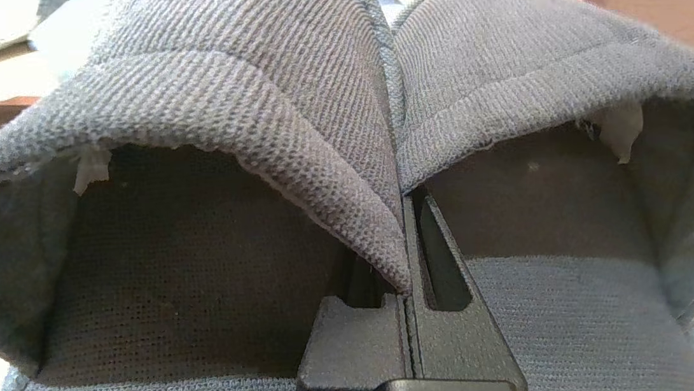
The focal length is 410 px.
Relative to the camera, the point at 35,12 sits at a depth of 70.1 centimetres.
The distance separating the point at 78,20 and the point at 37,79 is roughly 15.2 centimetres.
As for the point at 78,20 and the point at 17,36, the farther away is the point at 17,36.
